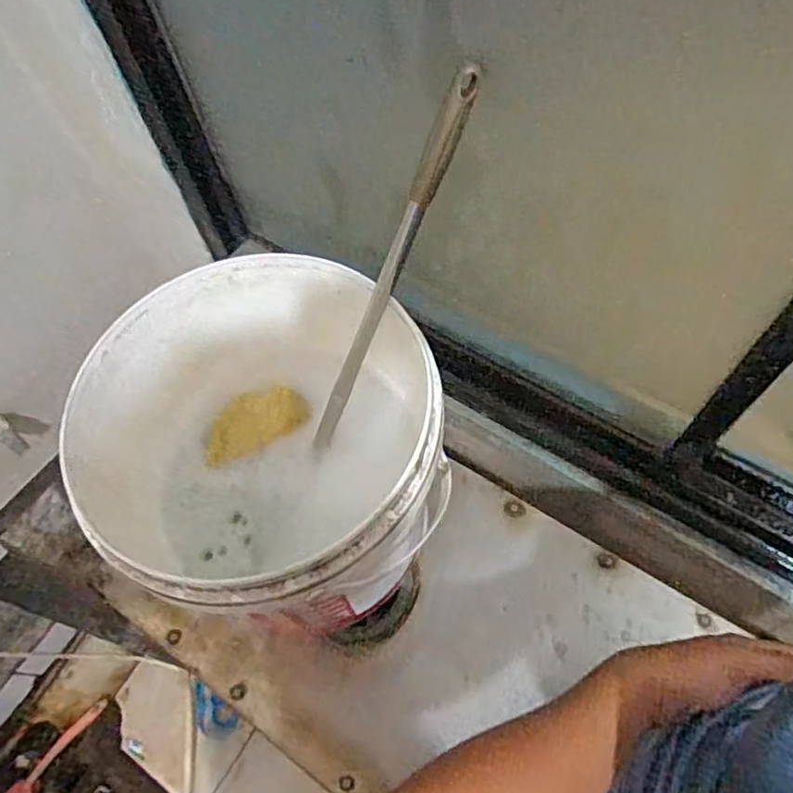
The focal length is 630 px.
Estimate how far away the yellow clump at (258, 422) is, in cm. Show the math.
Edge pixels: (205, 459), (309, 406)
True size: about 12.7 cm
Apparent size = sqrt((309 - 205)^2 + (459 - 406)^2) = 117 px
Distance from the camera = focal length * true size / apparent size = 630 * 12.7 / 117 = 68.4 cm
